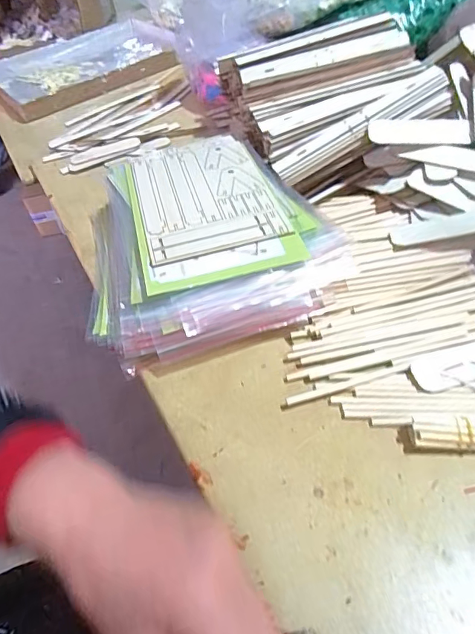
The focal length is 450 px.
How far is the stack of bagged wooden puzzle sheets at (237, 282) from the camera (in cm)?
45.9
